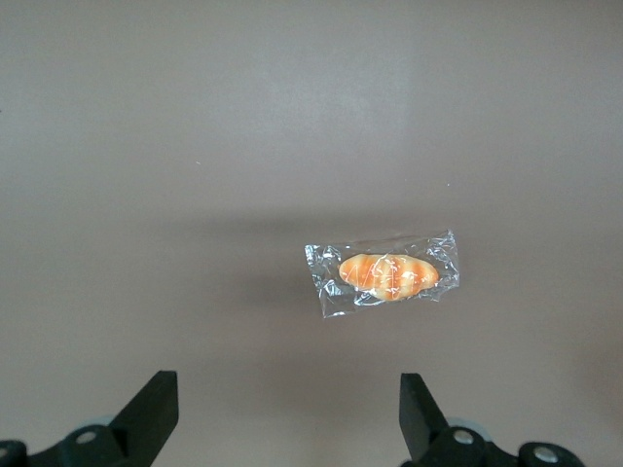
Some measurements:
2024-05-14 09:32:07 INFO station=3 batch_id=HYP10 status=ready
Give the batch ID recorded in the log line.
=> HYP10
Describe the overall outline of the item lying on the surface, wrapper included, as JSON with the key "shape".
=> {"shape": "roughly rectangular"}
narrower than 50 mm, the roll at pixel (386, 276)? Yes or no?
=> no
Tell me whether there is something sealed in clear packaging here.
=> Yes, there is.
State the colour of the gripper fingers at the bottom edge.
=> The gripper fingers are black.
